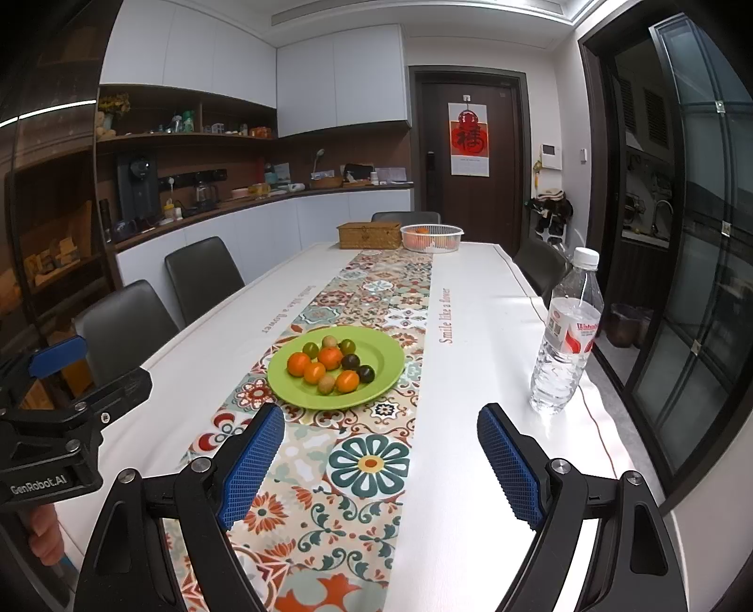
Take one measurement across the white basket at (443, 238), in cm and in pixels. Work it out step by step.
Actual span ≈ 22.9 cm
Edges: (402, 238), (460, 238)
Apparent span = 460 − 402 = 58 px
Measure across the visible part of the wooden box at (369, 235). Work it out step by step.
Actual span ≈ 26.0 cm
Edges: (339, 235), (401, 235)
Apparent span = 401 − 339 = 62 px
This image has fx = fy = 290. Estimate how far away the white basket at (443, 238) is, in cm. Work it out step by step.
Depth = focal length × actual span ÷ apparent span = 290 × 22.9 ÷ 58 = 114.5 cm
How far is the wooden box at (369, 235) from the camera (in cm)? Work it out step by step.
Depth = focal length × actual span ÷ apparent span = 290 × 26.0 ÷ 62 = 121.6 cm
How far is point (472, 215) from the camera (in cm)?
231.8
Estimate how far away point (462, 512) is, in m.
0.238
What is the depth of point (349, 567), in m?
0.192
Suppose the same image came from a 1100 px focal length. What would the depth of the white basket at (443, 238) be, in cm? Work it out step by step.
Depth = focal length × actual span ÷ apparent span = 1100 × 22.9 ÷ 58 = 434.3 cm
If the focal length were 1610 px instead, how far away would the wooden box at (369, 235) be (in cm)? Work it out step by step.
Depth = focal length × actual span ÷ apparent span = 1610 × 26.0 ÷ 62 = 675.2 cm
